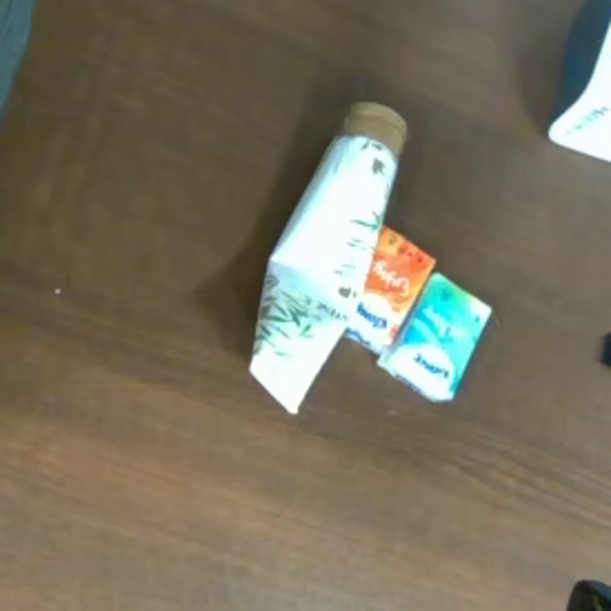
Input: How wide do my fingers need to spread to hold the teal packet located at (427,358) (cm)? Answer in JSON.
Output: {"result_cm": 5.0}
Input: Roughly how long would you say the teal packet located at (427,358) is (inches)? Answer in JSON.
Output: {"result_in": 3.0}
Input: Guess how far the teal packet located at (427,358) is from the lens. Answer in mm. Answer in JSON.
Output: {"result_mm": 487}
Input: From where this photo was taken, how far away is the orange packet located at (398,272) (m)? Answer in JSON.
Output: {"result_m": 0.494}
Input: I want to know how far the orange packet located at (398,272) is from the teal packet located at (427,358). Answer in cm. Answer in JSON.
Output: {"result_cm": 6.2}
